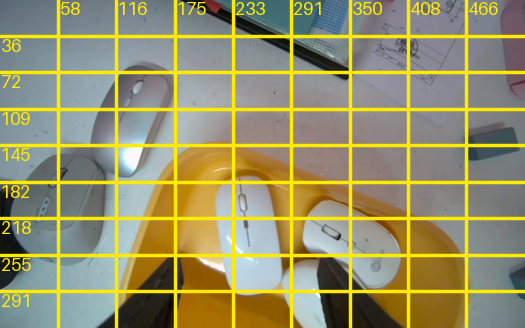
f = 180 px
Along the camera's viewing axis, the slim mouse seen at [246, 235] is 177 millimetres out.
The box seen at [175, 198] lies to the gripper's left.
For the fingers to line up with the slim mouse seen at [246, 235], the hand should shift 8 millimetres to the left.
